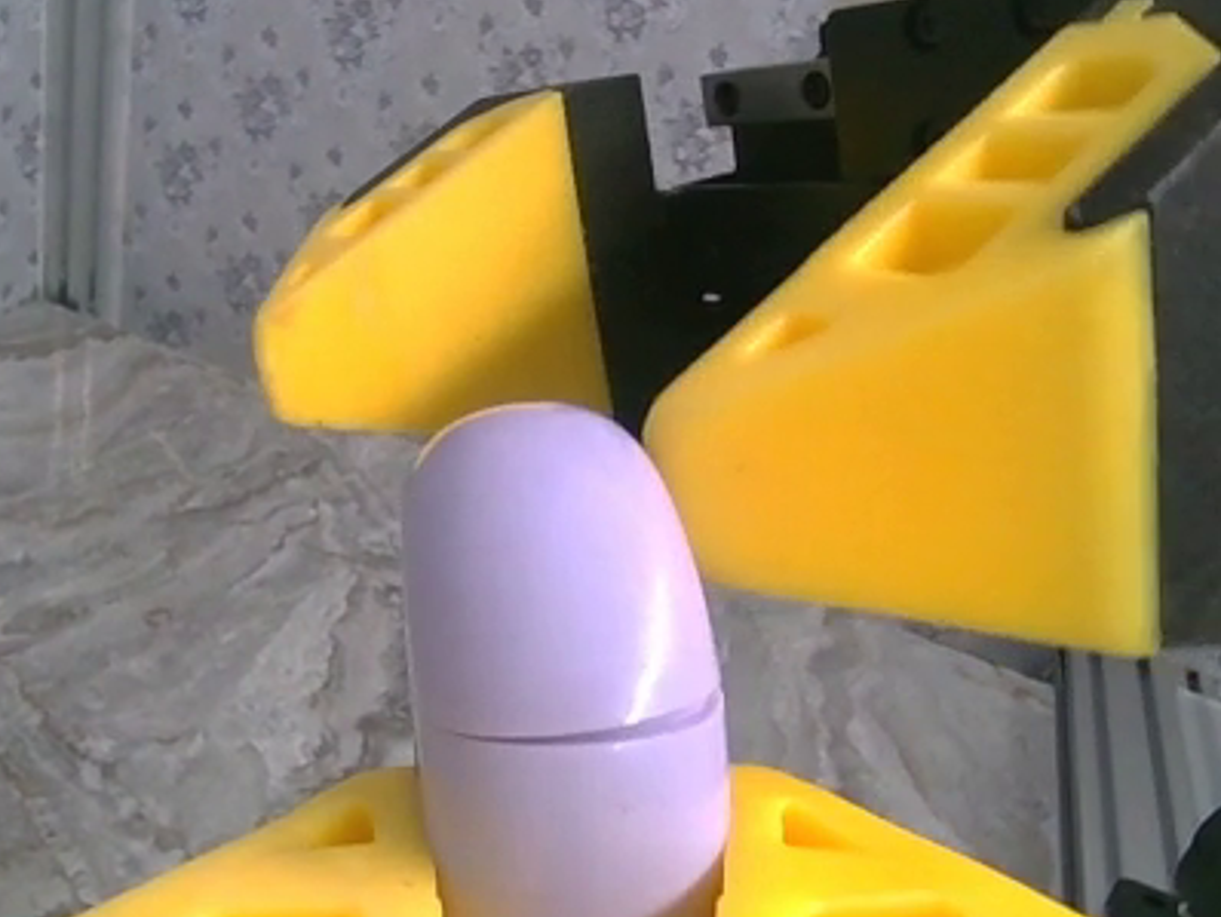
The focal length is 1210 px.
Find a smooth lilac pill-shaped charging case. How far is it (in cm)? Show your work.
Location: (566, 706)
Opposite edges: (415, 757), (726, 725)
Span in the image = √((726 − 415)² + (757 − 725)²) = 313 px
True span ≈ 2.0 cm
Distance from the camera = focal length × true span / span in the image = 1210 × 2.0 / 313 = 7.7 cm
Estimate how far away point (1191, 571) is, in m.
0.09
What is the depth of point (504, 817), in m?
0.07
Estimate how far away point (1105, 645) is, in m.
0.09
